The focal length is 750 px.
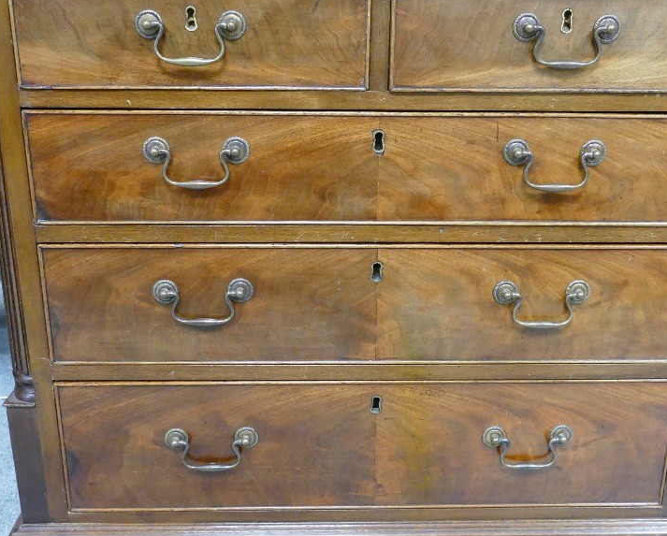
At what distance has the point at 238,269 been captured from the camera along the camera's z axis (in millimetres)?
1014

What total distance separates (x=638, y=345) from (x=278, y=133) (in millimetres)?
578

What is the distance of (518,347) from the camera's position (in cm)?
104

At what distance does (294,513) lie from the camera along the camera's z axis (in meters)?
1.13

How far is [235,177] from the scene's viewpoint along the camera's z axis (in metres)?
0.97

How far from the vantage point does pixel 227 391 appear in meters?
1.07

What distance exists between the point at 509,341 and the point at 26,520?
29.7 inches

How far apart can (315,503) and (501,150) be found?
59 centimetres

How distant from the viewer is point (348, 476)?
3.63 feet

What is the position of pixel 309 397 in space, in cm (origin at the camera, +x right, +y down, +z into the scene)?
(-3, 18, 107)

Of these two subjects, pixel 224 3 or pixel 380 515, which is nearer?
pixel 224 3

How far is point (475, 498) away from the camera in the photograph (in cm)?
111

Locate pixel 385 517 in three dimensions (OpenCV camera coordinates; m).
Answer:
(0.08, 0.38, 1.13)

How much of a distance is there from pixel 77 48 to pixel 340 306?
1.52ft

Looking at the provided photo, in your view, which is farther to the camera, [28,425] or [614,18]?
[28,425]

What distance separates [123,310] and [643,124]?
728 millimetres

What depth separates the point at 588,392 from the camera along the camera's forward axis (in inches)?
41.6

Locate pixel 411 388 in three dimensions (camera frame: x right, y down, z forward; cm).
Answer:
(11, 17, 106)

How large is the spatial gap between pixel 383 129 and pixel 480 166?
14 cm

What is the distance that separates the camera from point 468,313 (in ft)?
3.37

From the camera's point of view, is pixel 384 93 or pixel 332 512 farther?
pixel 332 512
